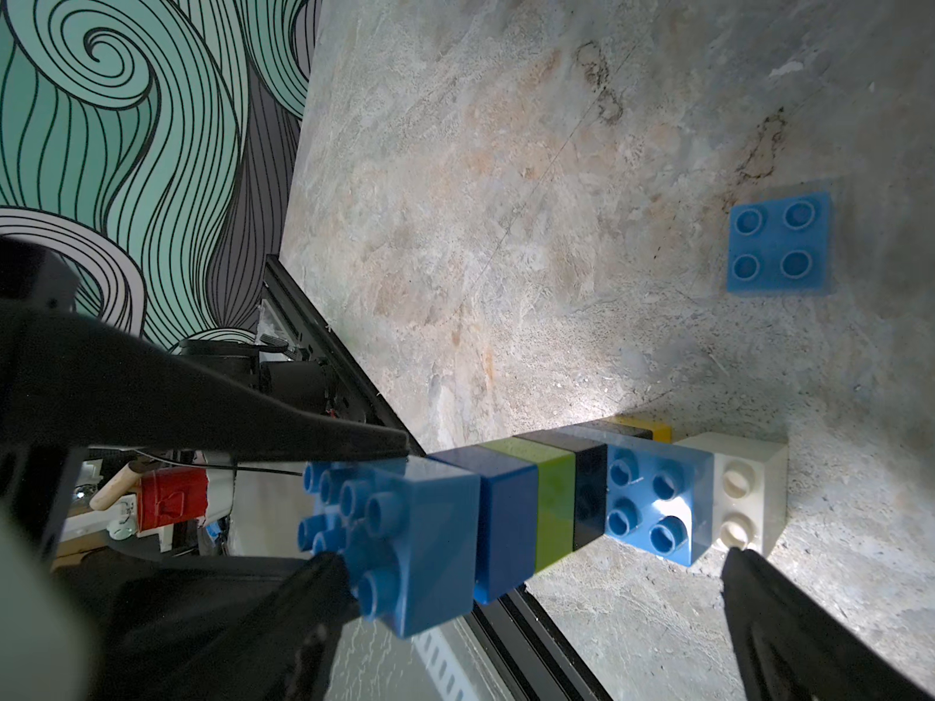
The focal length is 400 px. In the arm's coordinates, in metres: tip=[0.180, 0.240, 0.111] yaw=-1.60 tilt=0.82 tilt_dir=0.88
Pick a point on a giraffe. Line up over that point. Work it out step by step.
Giraffe: pixel (570, 497)
Where the gripper would land: (632, 504)
Error right in the picture ~ -0.010 m
Error up in the picture ~ 0.006 m
Picture right, in the arm's axes = (cos(yaw), sin(yaw)) = (cos(-1.60), sin(-1.60)) = (-0.029, -1.000)
Picture up, in the arm's axes = (-sin(yaw), cos(yaw)) = (1.000, -0.029)
Move = error right * picture right + error up * picture up = -0.010 * (-0.029, -1.000) + 0.006 * (1.000, -0.029) = (0.006, 0.010) m
Target = tip + move = (0.180, 0.240) + (0.006, 0.010) = (0.186, 0.250) m
Length of the move = sqrt(0.006**2 + 0.010**2) = 0.012 m
Already lined up (within 0.02 m)? 0.012 < 0.02, so yes
